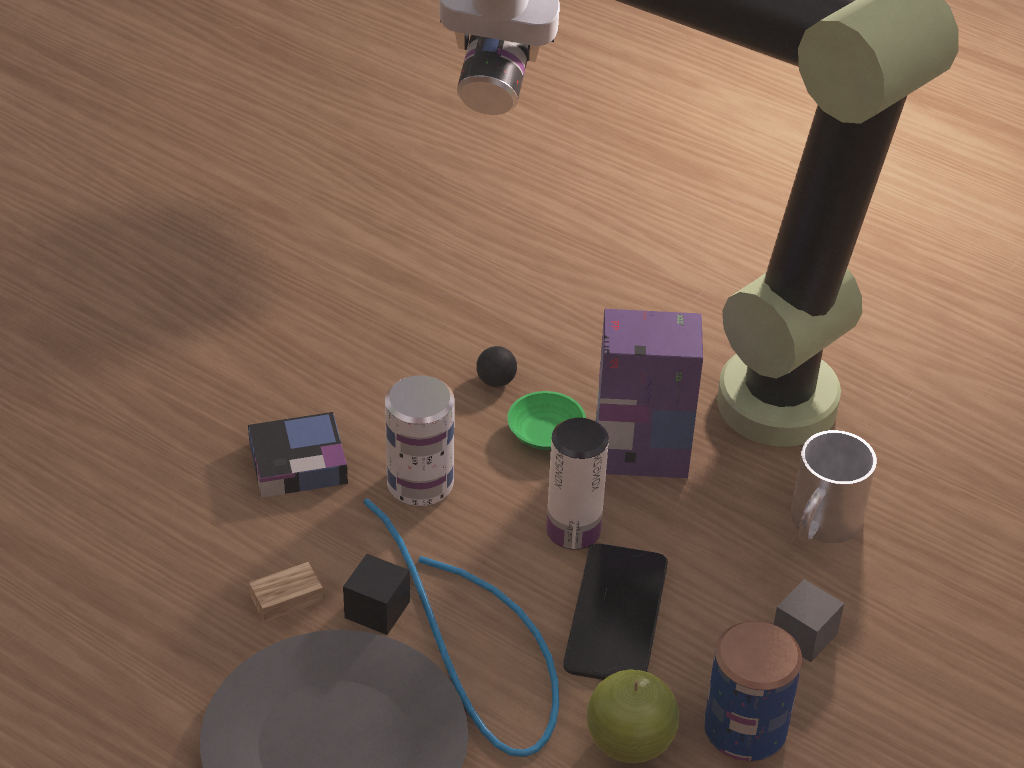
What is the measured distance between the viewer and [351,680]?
1781 mm

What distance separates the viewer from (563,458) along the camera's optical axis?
1.823 meters

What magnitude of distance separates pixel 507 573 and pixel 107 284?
599 mm

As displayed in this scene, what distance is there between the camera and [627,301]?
7.126 feet

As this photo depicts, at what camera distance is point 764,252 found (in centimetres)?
223.9

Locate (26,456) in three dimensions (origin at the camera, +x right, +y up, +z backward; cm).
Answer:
(-48.5, -7.2, -197.8)

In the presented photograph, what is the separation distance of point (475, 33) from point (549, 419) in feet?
1.349

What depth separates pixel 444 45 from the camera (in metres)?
2.520

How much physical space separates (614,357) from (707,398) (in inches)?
8.87

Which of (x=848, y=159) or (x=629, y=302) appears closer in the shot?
(x=848, y=159)

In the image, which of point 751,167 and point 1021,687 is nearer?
point 1021,687

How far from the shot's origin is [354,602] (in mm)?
1816

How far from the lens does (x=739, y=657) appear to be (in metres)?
1.678

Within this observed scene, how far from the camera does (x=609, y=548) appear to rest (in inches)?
74.77

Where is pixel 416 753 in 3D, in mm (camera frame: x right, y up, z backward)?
(-83, -322, -1724)

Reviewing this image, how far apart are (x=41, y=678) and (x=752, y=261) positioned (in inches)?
36.16

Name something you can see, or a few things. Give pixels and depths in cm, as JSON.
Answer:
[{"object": "can", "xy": [752, 690], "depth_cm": 166.1}, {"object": "cube", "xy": [810, 618], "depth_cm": 179.6}]

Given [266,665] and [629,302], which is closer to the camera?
[266,665]
